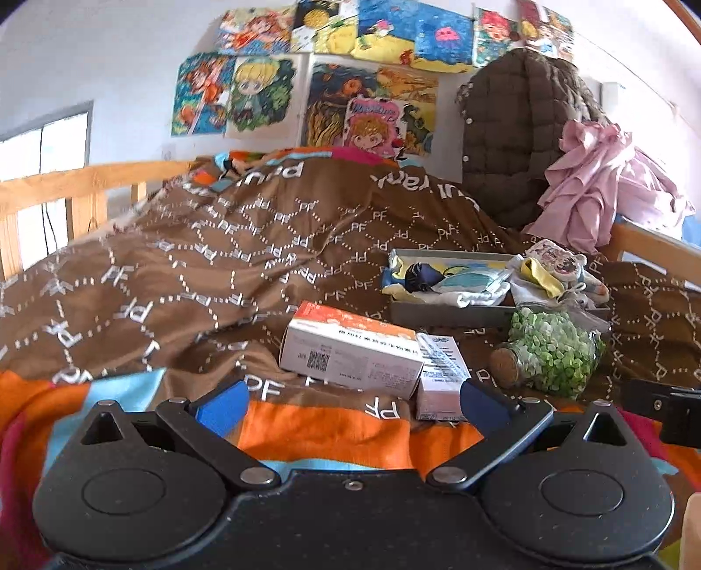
How much distance separates the camera from the spot at pixel (466, 436)? -> 25.4cm
From the camera, how far is the spot at pixel (86, 200)? -> 45.1cm
between the orange-topped carton seen at (351, 349) and the spot at pixel (612, 336) which is further from camera -> The spot at pixel (612, 336)
Relative to the camera, is the spot at pixel (180, 122) farther off than the spot at pixel (150, 420)? -> Yes
Estimate the distance that separates the spot at pixel (546, 333) and the orange-topped carton seen at (351, 349). -> 24.6cm
I want to know how far the spot at pixel (546, 333) is from the camera. -> 35.3cm
Tell me the distance between the camera and the spot at pixel (107, 411). -> 7.1cm
